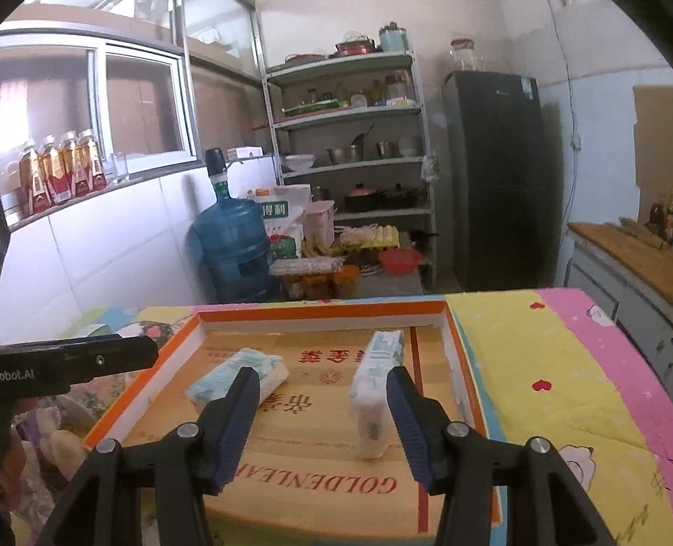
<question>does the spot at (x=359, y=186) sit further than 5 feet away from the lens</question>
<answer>Yep</answer>
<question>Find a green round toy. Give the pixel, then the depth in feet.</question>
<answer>No green round toy in this image</answer>
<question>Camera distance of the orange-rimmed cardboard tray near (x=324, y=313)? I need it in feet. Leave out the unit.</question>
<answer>1.0</answer>
